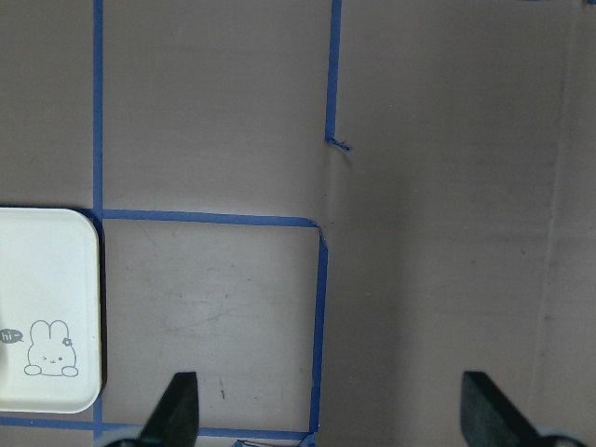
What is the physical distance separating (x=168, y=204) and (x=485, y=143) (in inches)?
13.32

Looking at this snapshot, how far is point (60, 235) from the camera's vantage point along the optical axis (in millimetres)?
458

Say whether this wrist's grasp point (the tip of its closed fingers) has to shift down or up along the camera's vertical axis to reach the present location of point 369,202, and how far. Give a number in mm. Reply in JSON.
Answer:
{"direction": "up", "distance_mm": 82}

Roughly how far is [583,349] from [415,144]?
11.49 inches

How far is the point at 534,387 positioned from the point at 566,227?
18.0 centimetres

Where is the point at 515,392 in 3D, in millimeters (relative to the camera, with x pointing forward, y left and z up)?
(477, -238, -185)

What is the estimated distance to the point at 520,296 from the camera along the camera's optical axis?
46.6 cm

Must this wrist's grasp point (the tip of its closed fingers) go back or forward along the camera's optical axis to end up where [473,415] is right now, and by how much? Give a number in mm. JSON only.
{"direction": "back", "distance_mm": 24}

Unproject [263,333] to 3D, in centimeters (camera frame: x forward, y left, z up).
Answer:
(47.0, 4.1, -11.8)

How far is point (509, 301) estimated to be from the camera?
46.6cm

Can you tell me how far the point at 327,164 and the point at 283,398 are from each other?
26.1 cm

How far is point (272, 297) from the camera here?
466 millimetres

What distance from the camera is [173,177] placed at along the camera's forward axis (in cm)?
45.4

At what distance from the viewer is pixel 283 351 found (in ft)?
1.55

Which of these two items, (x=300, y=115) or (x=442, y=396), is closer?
(x=300, y=115)

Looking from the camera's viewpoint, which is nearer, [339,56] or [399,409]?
[339,56]

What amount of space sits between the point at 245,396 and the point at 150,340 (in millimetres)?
121

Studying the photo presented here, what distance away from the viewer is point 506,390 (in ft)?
1.56

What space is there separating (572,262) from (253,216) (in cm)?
34.4

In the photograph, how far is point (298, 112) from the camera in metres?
0.45

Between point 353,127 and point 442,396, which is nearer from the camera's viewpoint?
point 353,127

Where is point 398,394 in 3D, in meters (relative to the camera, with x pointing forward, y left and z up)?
(0.477, -0.108, -0.187)

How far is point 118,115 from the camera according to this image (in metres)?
0.45

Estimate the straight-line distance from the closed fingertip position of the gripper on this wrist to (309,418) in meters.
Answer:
0.36

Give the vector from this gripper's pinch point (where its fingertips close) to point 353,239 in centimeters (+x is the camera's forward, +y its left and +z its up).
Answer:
(29.9, -4.4, 4.2)
